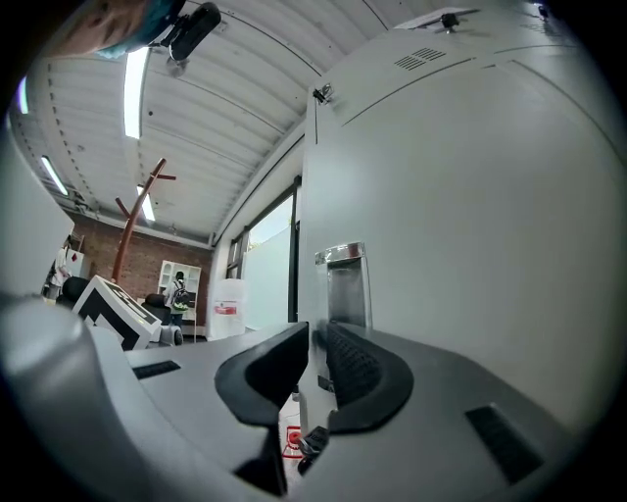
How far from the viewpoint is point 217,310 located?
0.969 m

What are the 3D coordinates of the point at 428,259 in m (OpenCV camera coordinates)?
(0.077, 0.006, 0.085)

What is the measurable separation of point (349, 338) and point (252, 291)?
7.683ft

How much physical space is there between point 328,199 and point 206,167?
251.3cm

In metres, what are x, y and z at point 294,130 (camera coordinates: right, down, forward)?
(-0.201, -1.212, 1.257)

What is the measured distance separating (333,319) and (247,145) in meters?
2.143

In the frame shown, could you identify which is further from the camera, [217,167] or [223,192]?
[223,192]

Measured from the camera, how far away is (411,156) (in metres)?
0.103

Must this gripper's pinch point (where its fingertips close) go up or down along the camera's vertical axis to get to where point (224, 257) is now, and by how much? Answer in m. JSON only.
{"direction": "down", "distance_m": 0.129}

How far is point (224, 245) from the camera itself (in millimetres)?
3369

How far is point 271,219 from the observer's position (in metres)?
2.220

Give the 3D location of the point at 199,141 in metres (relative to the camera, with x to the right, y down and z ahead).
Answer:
(-1.429, -1.349, 1.310)

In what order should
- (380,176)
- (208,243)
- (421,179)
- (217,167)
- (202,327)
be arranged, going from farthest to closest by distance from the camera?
(208,243), (202,327), (217,167), (380,176), (421,179)

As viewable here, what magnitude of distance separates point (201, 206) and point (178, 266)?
76.30 inches

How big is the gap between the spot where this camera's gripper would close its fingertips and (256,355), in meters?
0.053

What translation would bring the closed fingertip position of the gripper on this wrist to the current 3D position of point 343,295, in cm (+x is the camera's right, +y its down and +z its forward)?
(3.0, -1.7, 0.7)

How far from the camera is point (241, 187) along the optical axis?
7.337 ft

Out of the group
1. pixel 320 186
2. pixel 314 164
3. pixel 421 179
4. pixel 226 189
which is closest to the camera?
pixel 421 179

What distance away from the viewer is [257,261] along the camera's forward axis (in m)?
2.206

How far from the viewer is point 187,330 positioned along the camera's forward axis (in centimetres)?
275.9

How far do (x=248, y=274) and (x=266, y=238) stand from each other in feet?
2.355

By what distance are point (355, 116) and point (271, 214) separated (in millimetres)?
2269

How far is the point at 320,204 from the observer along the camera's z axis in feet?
0.498

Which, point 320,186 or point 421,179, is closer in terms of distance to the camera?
point 421,179

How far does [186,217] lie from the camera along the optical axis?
279.7 centimetres

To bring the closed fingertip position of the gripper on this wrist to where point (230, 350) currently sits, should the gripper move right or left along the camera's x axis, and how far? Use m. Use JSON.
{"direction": "left", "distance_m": 0.033}

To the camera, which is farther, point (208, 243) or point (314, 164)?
point (208, 243)
